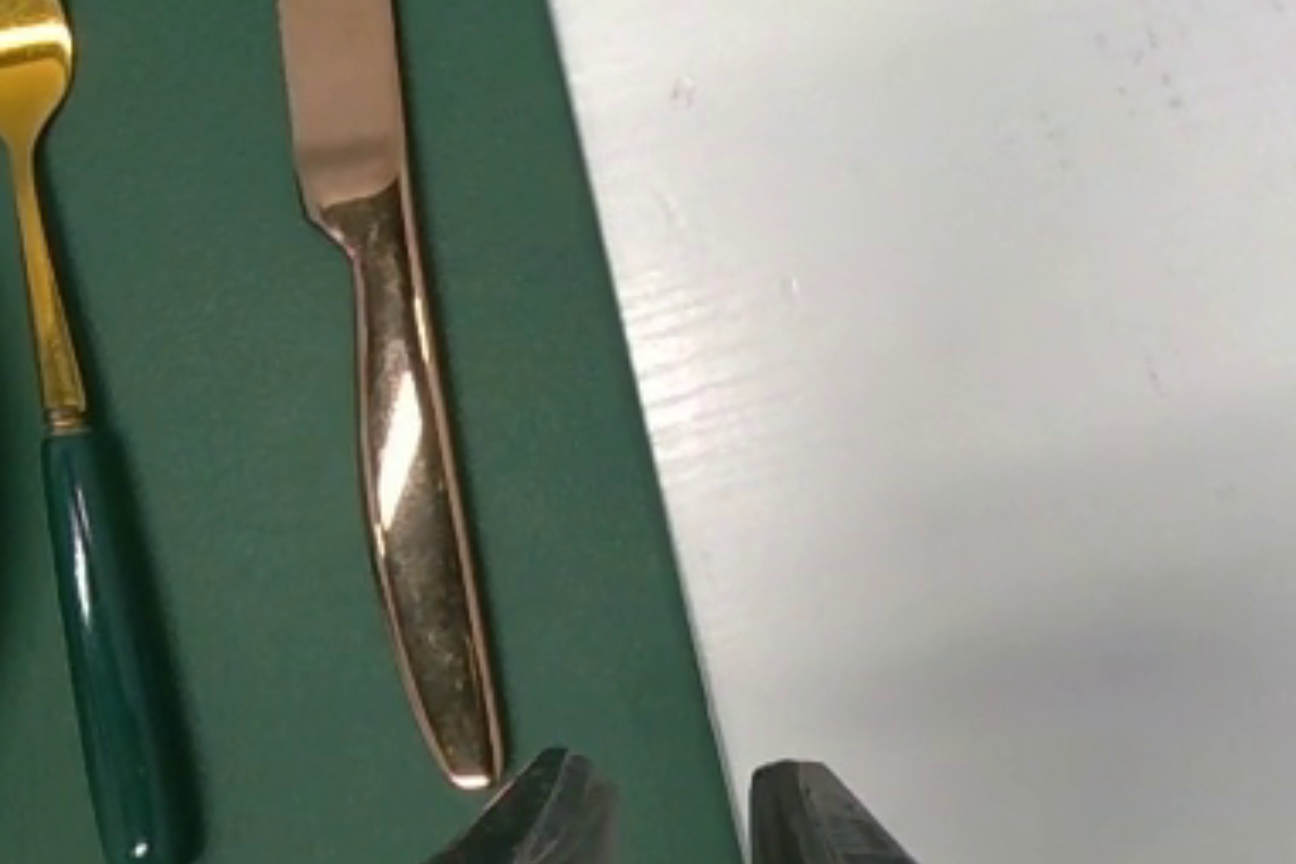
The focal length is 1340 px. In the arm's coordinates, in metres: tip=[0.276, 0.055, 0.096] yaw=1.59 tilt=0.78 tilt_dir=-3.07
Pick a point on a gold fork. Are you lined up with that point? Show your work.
Gold fork: pixel (32, 219)
Spot straight below the gripper: (707, 675)
Error right in the picture ≈ -0.117 m
Error up in the picture ≈ 0.078 m
Picture right, in the arm's axes = (cos(yaw), sin(yaw)) = (cos(1.59), sin(1.59)) = (-0.019, 1.000)
Picture up, in the arm's axes = (-sin(yaw), cos(yaw)) = (-1.000, -0.019)
Move = error right × picture right + error up × picture up = -0.117 × (-0.019, 1.000) + 0.078 × (-1.000, -0.019) = (-0.076, -0.118) m
New position = tip + move = (0.276, 0.055) + (-0.076, -0.118) = (0.200, -0.063) m
Length of the move = √((-0.076)² + (-0.118)²) = 0.140 m
Lined up (within 0.02 m)? 0.140 ≥ 0.02, so no
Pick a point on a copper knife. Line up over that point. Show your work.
Copper knife: pixel (386, 321)
Spot straight below the gripper: (707, 675)
Error right in the picture ≈ -0.055 m
Error up in the picture ≈ 0.060 m
Picture right, in the arm's axes = (cos(yaw), sin(yaw)) = (cos(1.59), sin(1.59)) = (-0.019, 1.000)
Picture up, in the arm's axes = (-sin(yaw), cos(yaw)) = (-1.000, -0.019)
Move = error right × picture right + error up × picture up = -0.055 × (-0.019, 1.000) + 0.060 × (-1.000, -0.019) = (-0.059, -0.056) m
New position = tip + move = (0.276, 0.055) + (-0.059, -0.056) = (0.217, -0.001) m
Length of the move = √((-0.059)² + (-0.056)²) = 0.081 m
Lined up to begin with (within 0.02 m)? 0.081 ≥ 0.02, so no
